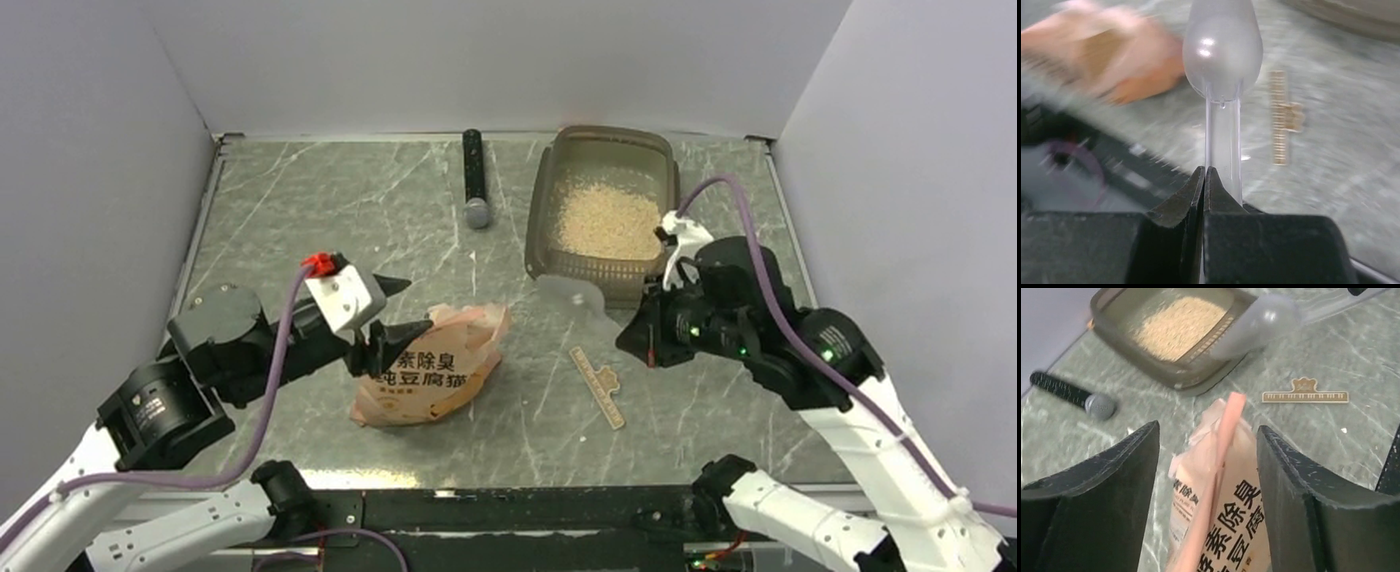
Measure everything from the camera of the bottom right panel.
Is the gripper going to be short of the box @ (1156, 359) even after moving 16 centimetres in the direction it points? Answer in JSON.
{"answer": true}
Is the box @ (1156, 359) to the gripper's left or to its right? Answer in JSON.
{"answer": "left"}
